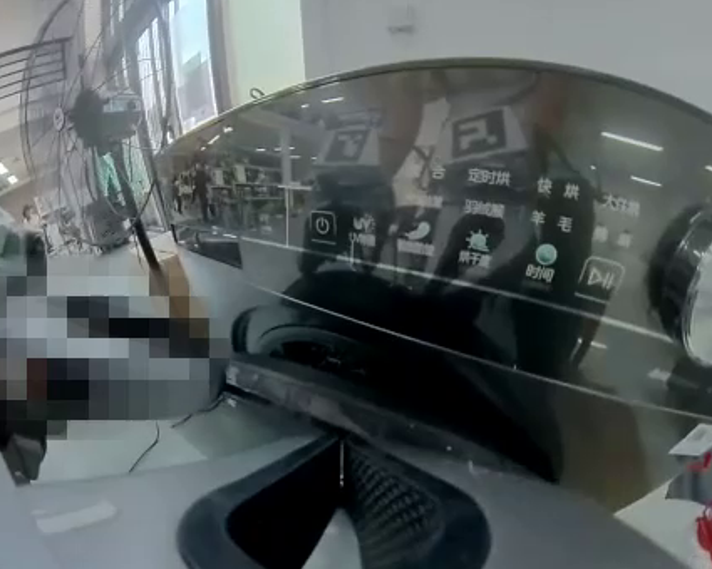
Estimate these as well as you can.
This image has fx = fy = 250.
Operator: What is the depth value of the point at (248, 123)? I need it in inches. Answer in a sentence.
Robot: The camera sees the point at (248, 123) at a depth of 5.6 inches.
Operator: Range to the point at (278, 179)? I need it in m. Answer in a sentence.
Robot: The depth of the point at (278, 179) is 0.149 meters.
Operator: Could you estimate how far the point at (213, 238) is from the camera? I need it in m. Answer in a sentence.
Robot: From where the picture was taken, the point at (213, 238) is about 0.228 meters away.
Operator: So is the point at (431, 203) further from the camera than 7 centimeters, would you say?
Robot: Yep
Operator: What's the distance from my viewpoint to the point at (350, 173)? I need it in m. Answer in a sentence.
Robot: Seen from the camera, the point at (350, 173) lies at a depth of 0.123 meters.
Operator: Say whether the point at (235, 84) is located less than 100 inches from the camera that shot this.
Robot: Yep
